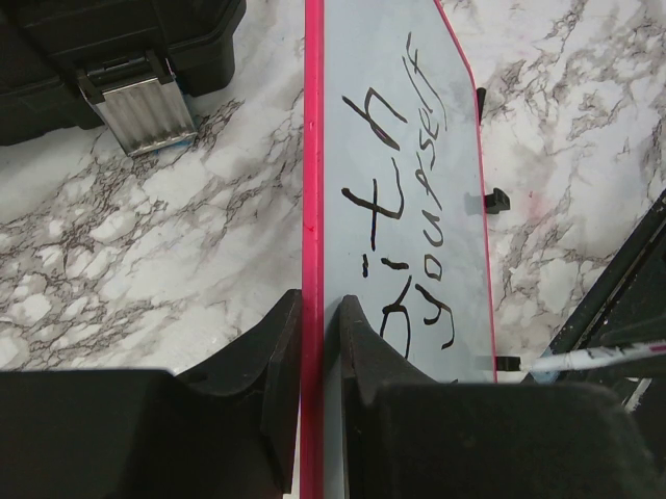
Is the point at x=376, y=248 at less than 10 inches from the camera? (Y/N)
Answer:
Y.
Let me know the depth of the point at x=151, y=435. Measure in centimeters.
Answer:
3.6 centimeters.
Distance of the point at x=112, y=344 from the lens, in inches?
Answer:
13.2 inches.
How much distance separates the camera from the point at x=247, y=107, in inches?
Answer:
15.3 inches.
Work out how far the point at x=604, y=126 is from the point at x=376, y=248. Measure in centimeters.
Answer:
40.9 centimeters.
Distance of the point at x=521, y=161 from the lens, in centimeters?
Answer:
42.0 centimeters.
